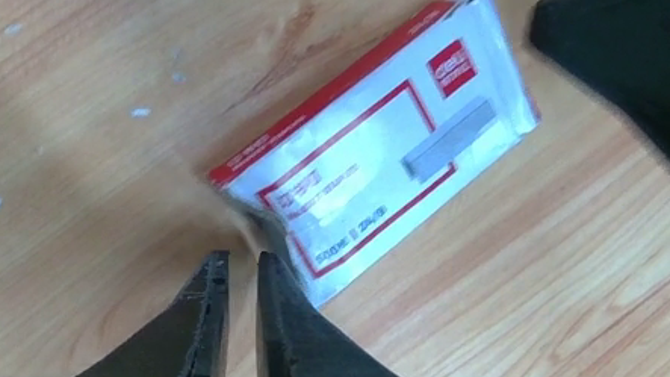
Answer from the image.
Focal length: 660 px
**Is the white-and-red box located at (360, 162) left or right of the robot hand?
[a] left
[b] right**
[b] right

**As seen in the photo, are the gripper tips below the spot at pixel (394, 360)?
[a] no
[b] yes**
[a] no

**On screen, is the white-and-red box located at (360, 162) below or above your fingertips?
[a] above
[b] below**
[a] above

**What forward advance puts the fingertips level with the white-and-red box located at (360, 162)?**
1.5 centimeters

